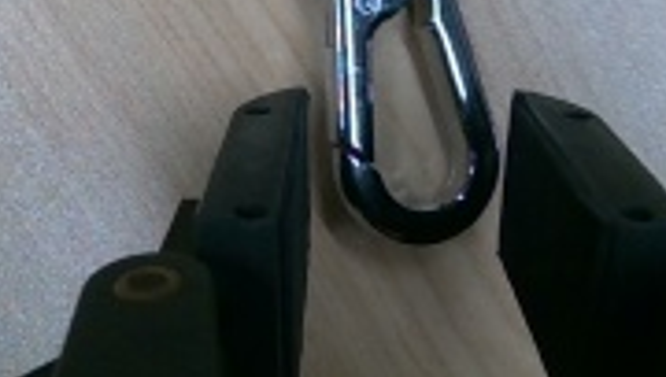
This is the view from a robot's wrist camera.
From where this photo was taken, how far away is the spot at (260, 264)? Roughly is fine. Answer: The spot at (260, 264) is at a depth of 69 mm.
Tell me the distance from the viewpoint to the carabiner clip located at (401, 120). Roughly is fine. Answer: The range from the camera to the carabiner clip located at (401, 120) is 112 mm.
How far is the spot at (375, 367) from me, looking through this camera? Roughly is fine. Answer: Along the camera's viewing axis, the spot at (375, 367) is 119 mm out.
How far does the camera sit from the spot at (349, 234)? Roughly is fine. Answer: The depth of the spot at (349, 234) is 115 mm.
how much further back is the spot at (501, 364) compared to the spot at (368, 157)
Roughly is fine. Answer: The additional distance from the camera to the spot at (501, 364), beyond the spot at (368, 157), is 23 mm.
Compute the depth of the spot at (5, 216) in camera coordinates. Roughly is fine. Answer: The estimated depth of the spot at (5, 216) from the camera is 110 mm.
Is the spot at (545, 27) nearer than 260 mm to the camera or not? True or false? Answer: true
